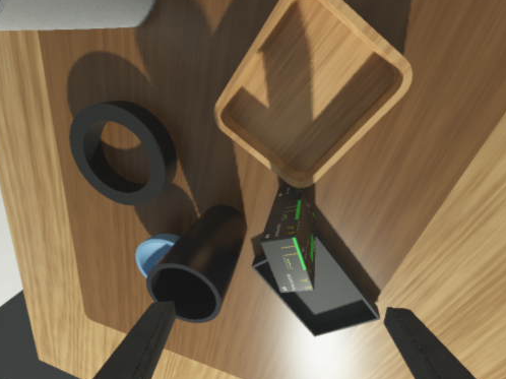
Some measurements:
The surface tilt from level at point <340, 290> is 0°.
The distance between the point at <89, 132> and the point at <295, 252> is 234 millimeters.
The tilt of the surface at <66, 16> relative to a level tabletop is 83°.
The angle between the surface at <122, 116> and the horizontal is 1°.
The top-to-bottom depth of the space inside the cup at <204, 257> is 93 millimeters.
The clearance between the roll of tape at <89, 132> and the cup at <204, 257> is 47 millimeters.
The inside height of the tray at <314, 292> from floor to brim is 14 millimeters.
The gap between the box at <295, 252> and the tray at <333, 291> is 5 millimeters.
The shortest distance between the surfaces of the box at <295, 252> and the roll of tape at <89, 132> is 110 millimeters.
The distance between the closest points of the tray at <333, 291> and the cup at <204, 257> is 25 millimeters.
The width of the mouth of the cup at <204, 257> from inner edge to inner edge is 56 millimeters.
